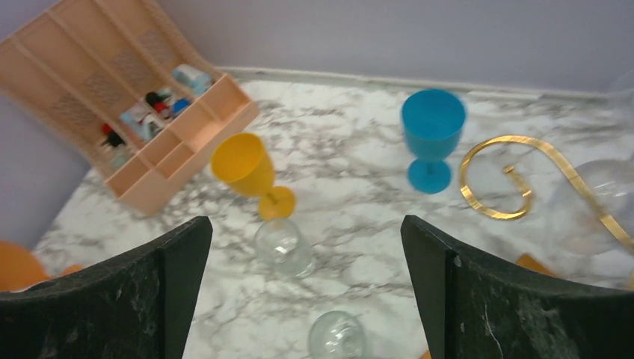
Please tell me whether the surface at (182,70) or the surface at (593,132) is farther from the camera.
A) the surface at (593,132)
B) the surface at (182,70)
B
Of the surface at (460,336) and the surface at (476,76), which one is farther from the camera?
A) the surface at (476,76)
B) the surface at (460,336)
A
Tell me how far into the scene the surface at (288,170) sits, measured from the camera.
A) 639 mm
B) 4874 mm
C) 2476 mm
D) 1258 mm
A
whats closer to the camera the surface at (351,339) or the surface at (39,98)
A) the surface at (39,98)
B) the surface at (351,339)
B
